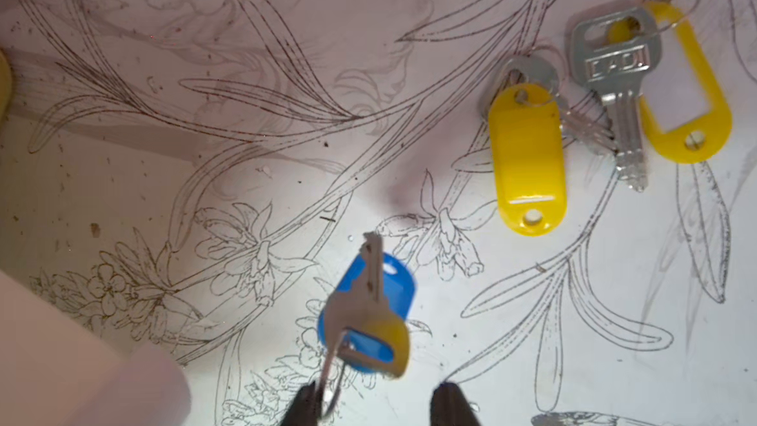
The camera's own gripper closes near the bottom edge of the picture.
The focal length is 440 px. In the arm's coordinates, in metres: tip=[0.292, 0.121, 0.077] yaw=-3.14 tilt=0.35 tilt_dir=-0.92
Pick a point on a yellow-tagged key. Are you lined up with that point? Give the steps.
Yellow-tagged key: at (527, 142)
Where the gripper would land: (421, 272)
Error right in the picture ≈ 0.034 m
Error up in the picture ≈ 0.048 m
Picture right, in the arm's axes = (cos(yaw), sin(yaw)) = (cos(-3.14), sin(-3.14)) = (-1.000, -0.002)
Picture up, in the arm's axes = (-sin(yaw), cos(yaw)) = (0.002, -1.000)
Move = error right * picture right + error up * picture up = 0.034 * (-1.000, -0.002) + 0.048 * (0.002, -1.000) = (-0.034, -0.048) m
Target = tip + move = (0.292, 0.121) + (-0.034, -0.048) = (0.258, 0.073) m
Length of the move = sqrt((-0.034)^2 + (-0.048)^2) = 0.059 m
Lined up (within 0.02 m)? 0.059 >= 0.02, so no
